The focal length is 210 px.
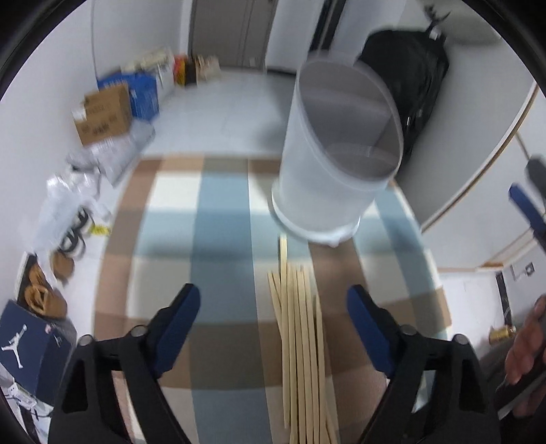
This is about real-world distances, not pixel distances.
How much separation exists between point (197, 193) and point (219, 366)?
18.8 centimetres

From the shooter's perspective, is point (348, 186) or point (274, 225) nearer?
point (348, 186)

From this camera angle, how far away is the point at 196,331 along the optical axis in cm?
16.0

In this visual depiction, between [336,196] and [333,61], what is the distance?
0.121 meters

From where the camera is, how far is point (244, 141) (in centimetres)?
97.0

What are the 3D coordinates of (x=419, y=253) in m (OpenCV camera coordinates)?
(0.213, 0.030, 0.252)

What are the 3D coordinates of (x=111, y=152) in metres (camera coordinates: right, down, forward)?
(-0.670, -0.335, 0.634)

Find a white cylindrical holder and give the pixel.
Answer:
(338, 154)

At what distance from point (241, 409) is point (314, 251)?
0.174 metres

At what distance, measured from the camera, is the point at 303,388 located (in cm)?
14.6

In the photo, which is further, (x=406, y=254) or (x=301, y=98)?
(x=406, y=254)

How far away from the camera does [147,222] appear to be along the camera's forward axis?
0.667ft

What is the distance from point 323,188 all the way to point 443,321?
0.256 meters

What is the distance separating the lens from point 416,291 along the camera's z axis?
8.61 inches

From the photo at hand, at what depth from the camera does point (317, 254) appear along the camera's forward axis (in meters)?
0.223

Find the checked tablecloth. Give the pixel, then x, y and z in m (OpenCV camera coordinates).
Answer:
[222,222], at (-0.054, -0.012, 0.223)

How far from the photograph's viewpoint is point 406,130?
0.986ft

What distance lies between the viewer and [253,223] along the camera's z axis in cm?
23.0
